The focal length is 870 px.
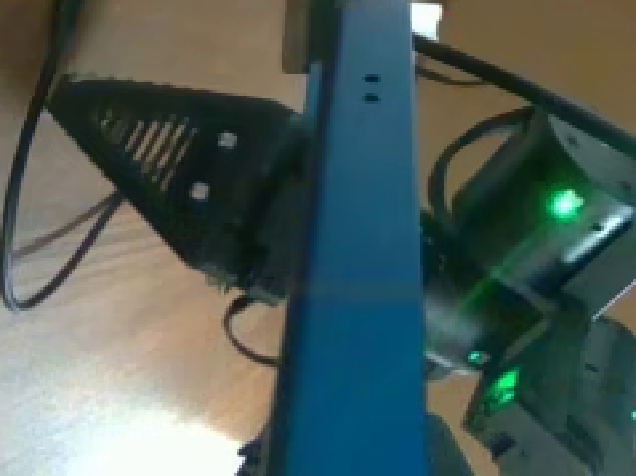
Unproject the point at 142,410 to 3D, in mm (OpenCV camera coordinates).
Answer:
(-124, 123, 645)

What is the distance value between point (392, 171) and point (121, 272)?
418mm

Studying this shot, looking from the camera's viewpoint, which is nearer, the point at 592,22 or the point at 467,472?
the point at 467,472

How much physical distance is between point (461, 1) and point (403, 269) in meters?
1.008

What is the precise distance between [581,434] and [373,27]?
0.250 metres

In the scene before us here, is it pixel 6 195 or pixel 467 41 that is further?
pixel 467 41

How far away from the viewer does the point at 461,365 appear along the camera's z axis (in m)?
0.364

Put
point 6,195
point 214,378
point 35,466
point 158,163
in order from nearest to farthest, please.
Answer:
point 158,163, point 6,195, point 35,466, point 214,378

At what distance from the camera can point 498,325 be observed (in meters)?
0.355

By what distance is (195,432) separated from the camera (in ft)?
2.693

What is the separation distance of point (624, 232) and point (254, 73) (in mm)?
302

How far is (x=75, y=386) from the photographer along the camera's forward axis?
1.699 feet

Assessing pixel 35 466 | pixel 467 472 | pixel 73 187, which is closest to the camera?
pixel 467 472

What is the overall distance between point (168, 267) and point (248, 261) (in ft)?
0.854

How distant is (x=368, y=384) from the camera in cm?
8.2

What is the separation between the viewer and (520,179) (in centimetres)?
31.9

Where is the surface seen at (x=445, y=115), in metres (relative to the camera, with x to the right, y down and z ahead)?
(0.160, -0.152, 1.059)

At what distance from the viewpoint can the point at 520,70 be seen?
1.029 meters

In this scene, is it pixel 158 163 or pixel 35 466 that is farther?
pixel 35 466

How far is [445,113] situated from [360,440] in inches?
39.70

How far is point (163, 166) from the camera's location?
31.5 centimetres

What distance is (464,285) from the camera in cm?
34.8

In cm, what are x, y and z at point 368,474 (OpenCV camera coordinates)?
(0.4, 2.0, 7.4)
